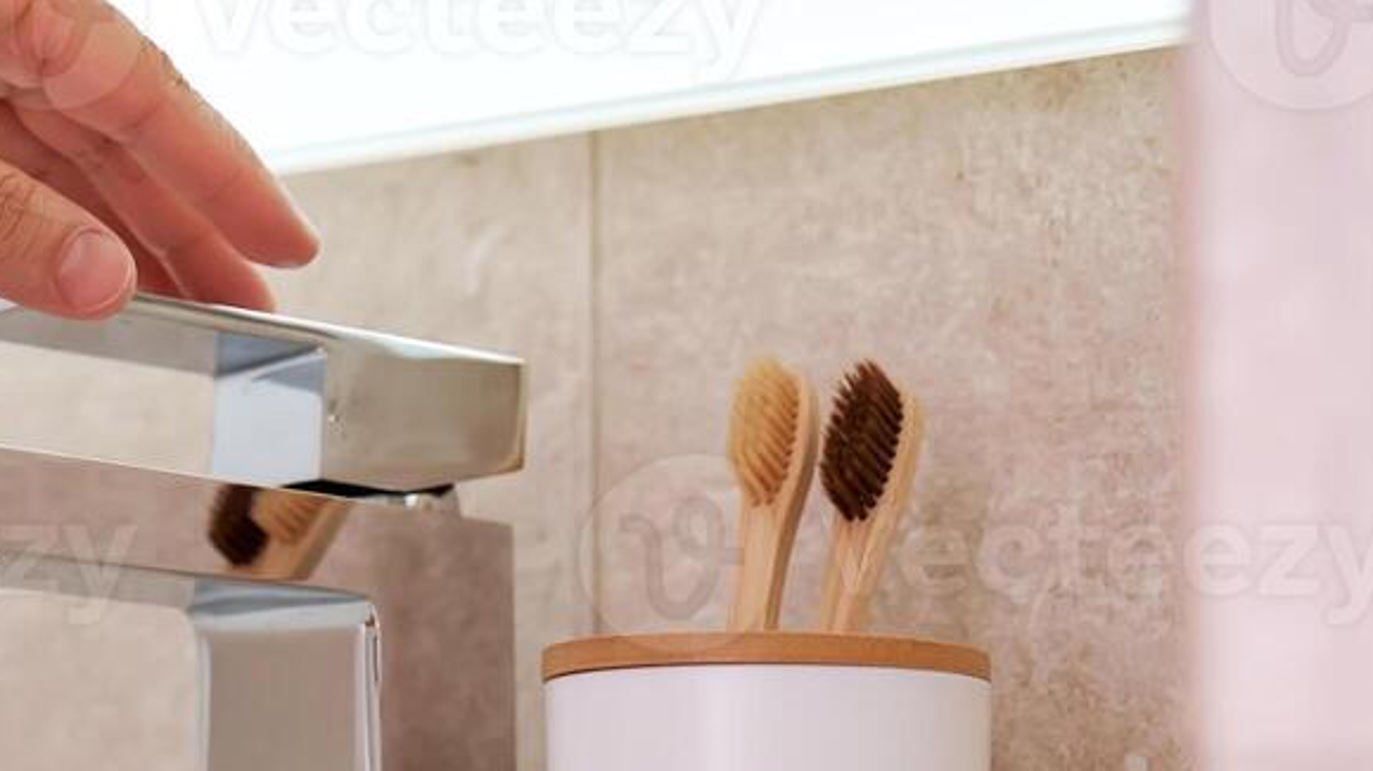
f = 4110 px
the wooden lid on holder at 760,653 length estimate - 0.075 metres
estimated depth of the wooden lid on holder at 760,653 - 0.689 metres
